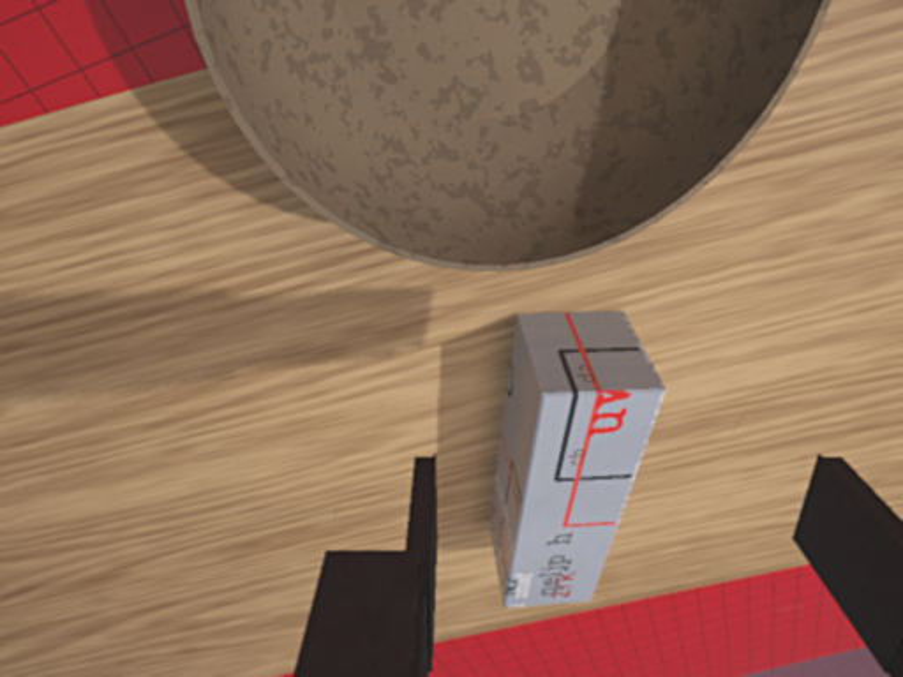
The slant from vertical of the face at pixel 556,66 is 90 deg.
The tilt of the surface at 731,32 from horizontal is 68 deg.
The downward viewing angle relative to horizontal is 51 deg.
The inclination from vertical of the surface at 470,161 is 43 deg.
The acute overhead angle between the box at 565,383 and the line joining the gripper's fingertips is 87 deg.
